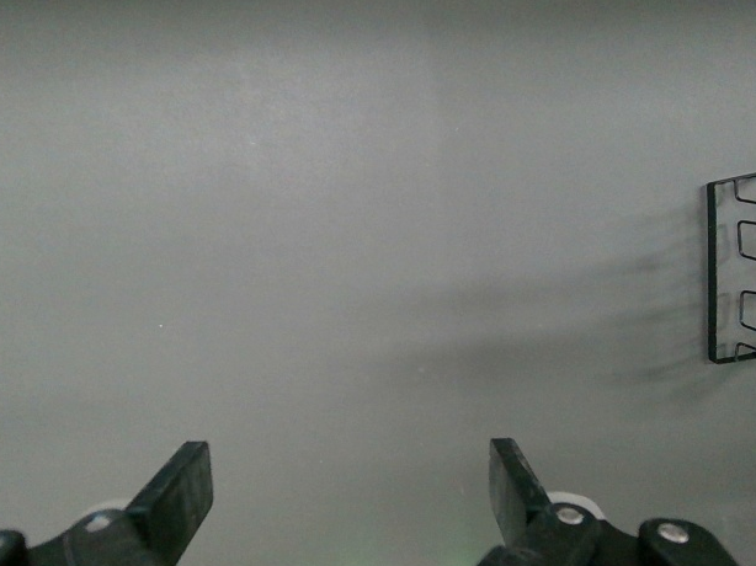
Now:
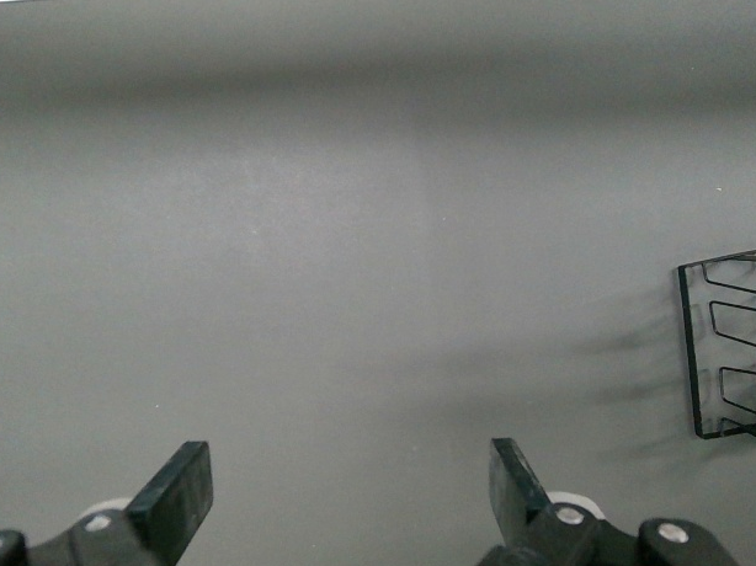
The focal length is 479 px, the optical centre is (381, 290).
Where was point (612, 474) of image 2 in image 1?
[620, 397]
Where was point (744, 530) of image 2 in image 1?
[747, 452]
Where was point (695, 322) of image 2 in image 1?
[719, 244]
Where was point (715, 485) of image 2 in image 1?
[724, 409]
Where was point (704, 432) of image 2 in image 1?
[718, 357]
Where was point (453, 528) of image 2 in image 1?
[458, 447]
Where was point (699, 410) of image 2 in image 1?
[715, 334]
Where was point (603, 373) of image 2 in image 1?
[618, 296]
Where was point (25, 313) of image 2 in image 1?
[18, 229]
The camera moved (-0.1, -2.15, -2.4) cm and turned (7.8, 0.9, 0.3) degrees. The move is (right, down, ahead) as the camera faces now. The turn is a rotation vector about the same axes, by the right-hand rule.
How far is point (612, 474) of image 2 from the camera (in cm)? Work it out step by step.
Same point in image 1: (620, 397)
Lens distortion: small
Corrected for the turn = (620, 397) rotated by (-7.8, -0.9, -0.3) degrees = (621, 466)
Parallax in x = 621 - 612 = 9 px, too small to triangulate
Depth ~ 61.6 cm
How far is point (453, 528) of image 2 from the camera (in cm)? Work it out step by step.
Same point in image 1: (458, 447)
Lens distortion: small
Corrected for the turn = (458, 447) rotated by (-7.8, -0.9, -0.3) degrees = (455, 522)
Parallax in y = 522 - 528 = -6 px, too small to triangulate
Depth ~ 61.5 cm
